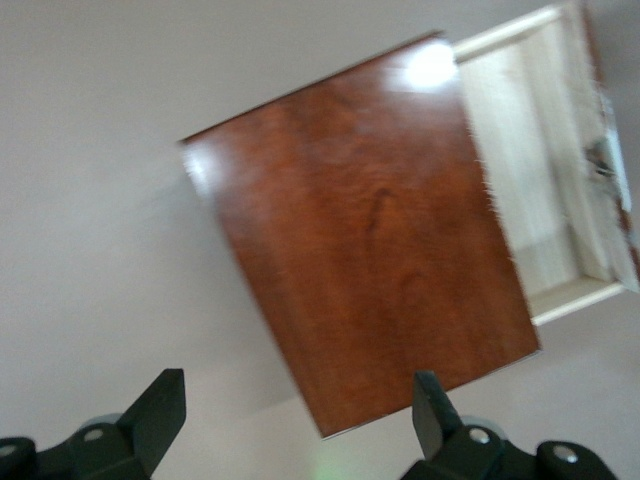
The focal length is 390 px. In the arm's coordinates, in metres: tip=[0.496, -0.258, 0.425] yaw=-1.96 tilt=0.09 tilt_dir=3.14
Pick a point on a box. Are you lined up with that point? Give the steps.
Box: pixel (366, 279)
Going straight down, the gripper lands at: (305, 269)
Error right in the image ≈ 0.061 m
Error up in the image ≈ -0.012 m
Image right, in the arm's axes = (cos(yaw), sin(yaw)) = (cos(-1.96), sin(-1.96)) = (-0.379, -0.925)
Image up, in the arm's axes = (-sin(yaw), cos(yaw)) = (0.925, -0.379)
Move = error right × image right + error up × image up = 0.061 × (-0.379, -0.925) + (-0.012) × (0.925, -0.379) = (-0.034, -0.052) m
New position = tip + move = (0.496, -0.258) + (-0.034, -0.052) = (0.462, -0.310) m
Distance to move = √((-0.034)² + (-0.052)²) = 0.062 m
Lined up (within 0.02 m)? 0.062 ≥ 0.02, so no
